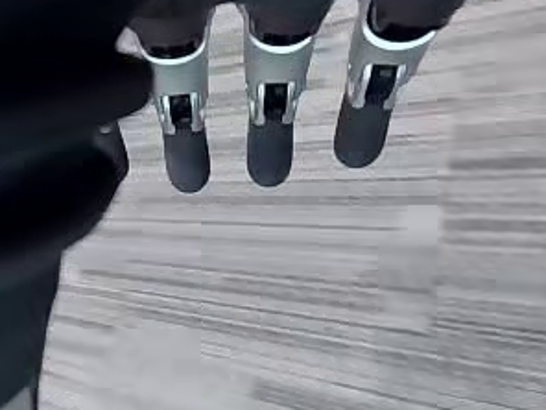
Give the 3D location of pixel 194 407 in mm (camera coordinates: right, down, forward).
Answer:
(-92, 242, 673)

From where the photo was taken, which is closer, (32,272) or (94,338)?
(32,272)

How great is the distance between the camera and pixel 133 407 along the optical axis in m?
0.714

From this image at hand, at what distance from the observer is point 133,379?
2.387ft

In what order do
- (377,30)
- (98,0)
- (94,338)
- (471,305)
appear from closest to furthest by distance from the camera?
1. (98,0)
2. (377,30)
3. (471,305)
4. (94,338)

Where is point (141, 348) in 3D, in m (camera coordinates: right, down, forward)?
(-0.172, 0.188, 0.738)

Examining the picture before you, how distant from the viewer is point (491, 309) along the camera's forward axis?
571 mm

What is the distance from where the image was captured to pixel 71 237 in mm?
66

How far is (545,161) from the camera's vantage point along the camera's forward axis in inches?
23.22

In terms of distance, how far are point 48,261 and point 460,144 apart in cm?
60.2

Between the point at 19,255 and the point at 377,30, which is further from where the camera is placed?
the point at 377,30

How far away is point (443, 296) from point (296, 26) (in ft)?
1.612

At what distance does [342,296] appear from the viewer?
0.636 metres

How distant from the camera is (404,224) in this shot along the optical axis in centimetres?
62.9

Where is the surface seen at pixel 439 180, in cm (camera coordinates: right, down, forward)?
(16.3, -2.2, 62.6)

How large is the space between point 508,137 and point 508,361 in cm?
20.9

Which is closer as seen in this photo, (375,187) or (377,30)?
(377,30)

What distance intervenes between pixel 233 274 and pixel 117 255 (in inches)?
7.94

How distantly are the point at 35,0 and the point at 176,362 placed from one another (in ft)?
2.275

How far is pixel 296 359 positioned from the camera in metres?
0.636

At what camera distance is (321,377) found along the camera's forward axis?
0.617 m

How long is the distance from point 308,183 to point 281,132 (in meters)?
0.511

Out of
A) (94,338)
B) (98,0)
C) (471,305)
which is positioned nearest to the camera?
(98,0)
